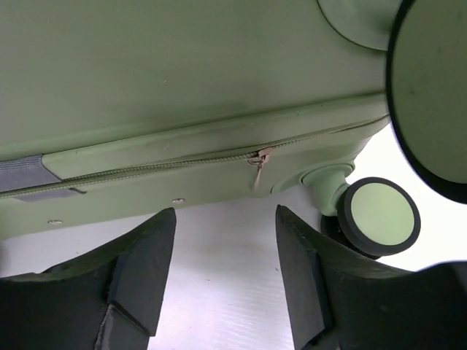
**Question:** When the luggage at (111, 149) is spotted after the wheel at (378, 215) during a straight side-to-side glance across the photo, toward which side, left or right, is the glance moving?
**Answer:** left

**Question:** If the luggage tows the wheel behind it, which way is the pair heading in the image, left or right?
**Answer:** left

**Question:** Rejecting the object shown lower in the frame, which of the luggage or the wheel would be chosen?
**Answer:** the luggage

